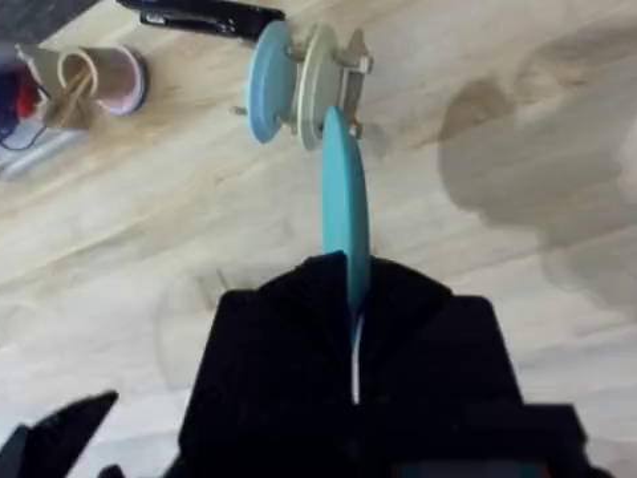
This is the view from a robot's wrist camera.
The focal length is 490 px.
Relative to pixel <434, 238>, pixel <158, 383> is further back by 19.1 centimetres.
